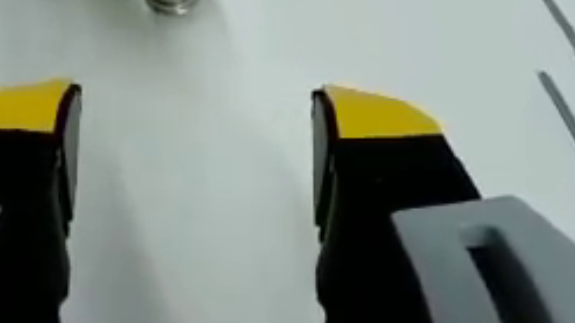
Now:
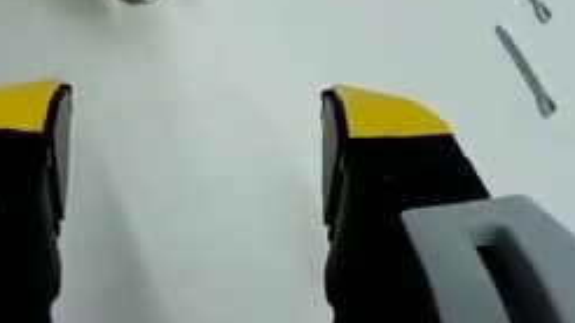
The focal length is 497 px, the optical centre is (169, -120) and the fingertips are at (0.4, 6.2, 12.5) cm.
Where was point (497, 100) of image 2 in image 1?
[537, 145]
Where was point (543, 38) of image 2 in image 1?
out of view
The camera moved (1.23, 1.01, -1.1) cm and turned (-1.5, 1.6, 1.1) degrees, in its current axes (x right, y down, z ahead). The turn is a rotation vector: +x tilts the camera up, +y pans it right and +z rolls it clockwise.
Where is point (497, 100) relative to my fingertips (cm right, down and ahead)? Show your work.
Same point in image 1: (537, 145)
Lens distortion: too large to triangulate
Depth by eye ~ 16.5 cm
Right of the camera ~ 14.2 cm
Down from the camera ~ 9.5 cm
From the fingertips = (right, down, depth) - fingertips = (14.2, 9.5, 16.5) - (0.4, 6.2, 12.5) = (13.8, 3.3, 4.0) cm
Would closing now pinch that exact spot? no
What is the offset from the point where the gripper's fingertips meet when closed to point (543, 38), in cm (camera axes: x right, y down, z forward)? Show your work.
Same point in image 1: out of view, so can't triangulate
Depth by eye ~ 17.9 cm
Right of the camera ~ 17.9 cm
Down from the camera ~ 7.6 cm
From the fingertips = (right, down, depth) - fingertips = (17.9, 7.6, 17.9) - (0.4, 6.2, 12.5) = (17.5, 1.4, 5.4) cm
Would closing now pinch that exact spot? no
